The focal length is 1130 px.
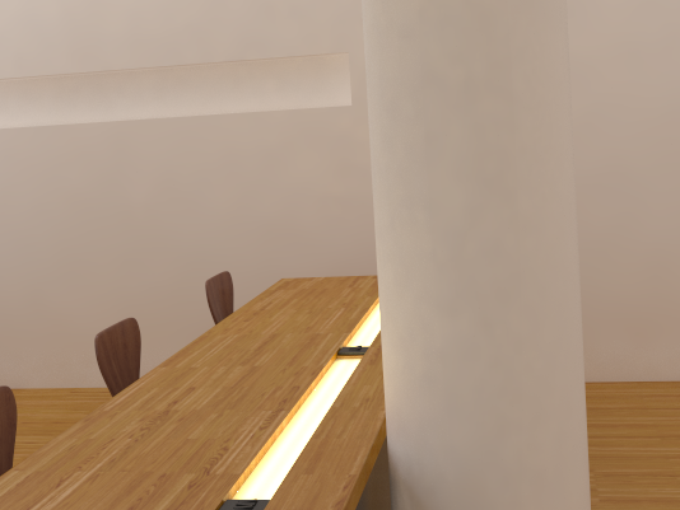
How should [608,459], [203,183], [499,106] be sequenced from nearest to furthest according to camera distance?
[499,106] < [608,459] < [203,183]

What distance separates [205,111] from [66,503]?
3.86 metres

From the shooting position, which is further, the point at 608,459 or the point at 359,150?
the point at 359,150

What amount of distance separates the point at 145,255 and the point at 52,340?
0.70 m

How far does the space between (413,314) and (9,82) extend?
168 inches

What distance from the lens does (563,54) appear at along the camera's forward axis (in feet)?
7.57

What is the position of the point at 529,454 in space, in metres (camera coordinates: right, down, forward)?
(0.38, 0.40, 2.31)

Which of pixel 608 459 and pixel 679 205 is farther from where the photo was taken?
pixel 679 205

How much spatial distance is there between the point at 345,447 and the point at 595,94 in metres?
3.29

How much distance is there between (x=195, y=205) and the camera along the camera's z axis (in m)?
5.67

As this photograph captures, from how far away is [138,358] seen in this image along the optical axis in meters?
3.81

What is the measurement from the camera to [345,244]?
558 centimetres

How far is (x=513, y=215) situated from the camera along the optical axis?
2.25m

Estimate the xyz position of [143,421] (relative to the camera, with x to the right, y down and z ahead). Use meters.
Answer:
(-0.48, 0.41, 2.76)

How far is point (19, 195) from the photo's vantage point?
5.82 m

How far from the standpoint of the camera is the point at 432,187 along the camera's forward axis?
7.41 ft

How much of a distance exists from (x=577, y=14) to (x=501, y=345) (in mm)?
3356

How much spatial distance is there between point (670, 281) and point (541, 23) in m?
3.36

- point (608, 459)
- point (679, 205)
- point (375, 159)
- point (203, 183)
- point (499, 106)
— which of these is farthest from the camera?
point (203, 183)

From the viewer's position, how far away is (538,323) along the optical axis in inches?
90.0

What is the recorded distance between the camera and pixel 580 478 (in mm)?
2395

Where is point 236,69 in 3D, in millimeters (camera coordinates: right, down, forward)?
(-536, -961, 5775)
